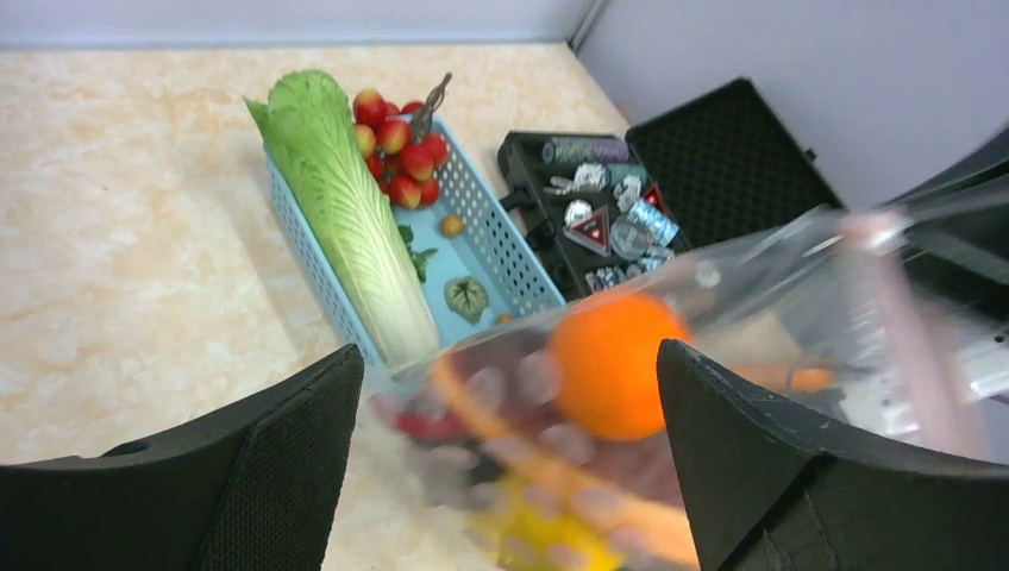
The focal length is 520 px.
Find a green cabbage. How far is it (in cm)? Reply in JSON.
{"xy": [302, 118], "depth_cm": 45.6}
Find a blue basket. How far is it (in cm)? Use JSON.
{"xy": [488, 255], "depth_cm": 61.2}
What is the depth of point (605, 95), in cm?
94.8
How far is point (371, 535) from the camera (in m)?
0.437
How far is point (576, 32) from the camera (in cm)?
102.5
